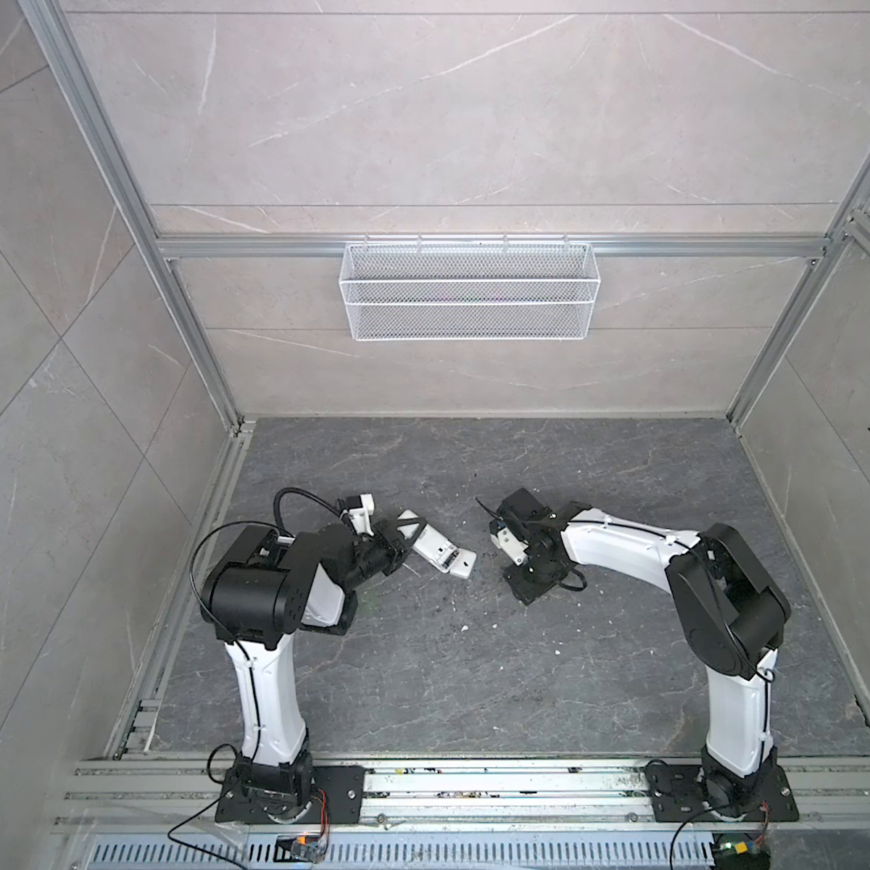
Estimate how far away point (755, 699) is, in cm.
57.2
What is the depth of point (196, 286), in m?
1.01
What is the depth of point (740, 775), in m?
0.63
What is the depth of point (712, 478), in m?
1.13
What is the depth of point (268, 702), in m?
0.59
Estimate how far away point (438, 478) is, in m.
1.12
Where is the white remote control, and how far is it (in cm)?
(433, 544), 94.1 cm
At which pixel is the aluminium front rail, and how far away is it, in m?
(402, 793), 0.766 m
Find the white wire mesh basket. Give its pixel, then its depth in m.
(387, 298), 0.900 m
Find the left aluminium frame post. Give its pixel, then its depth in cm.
(60, 41), 70.1 cm
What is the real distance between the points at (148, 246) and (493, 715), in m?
0.97
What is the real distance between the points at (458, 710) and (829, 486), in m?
0.80
